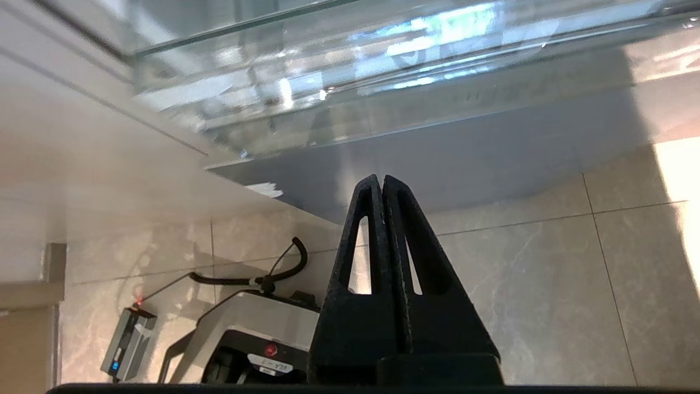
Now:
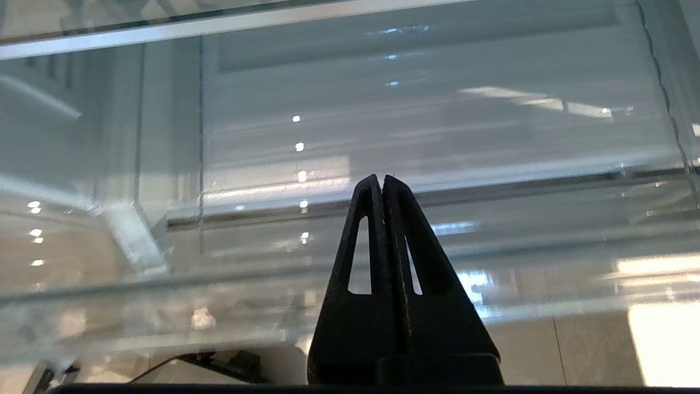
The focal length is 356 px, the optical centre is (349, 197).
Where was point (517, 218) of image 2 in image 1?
[557, 62]
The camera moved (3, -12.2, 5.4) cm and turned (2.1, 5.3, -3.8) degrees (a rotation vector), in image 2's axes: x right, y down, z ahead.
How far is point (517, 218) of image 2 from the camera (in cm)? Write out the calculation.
In image 1: (557, 62)
Lens distortion: small
Corrected for the turn = (557, 62) rotated by (-2.1, -5.3, 3.8) degrees = (520, 95)
Shift in y = 95 - 218 = -123 px
Pixels from centre = 95 - 197 = -102 px
Depth = (focal length * move down - pixels from centre * move ahead) / shift = (356 * (-12.2) - (-102) * 5.4) / (-123) = (-4343.2 - (-550.8)) / (-123) = -3792.4 / (-123) = 30.8 cm
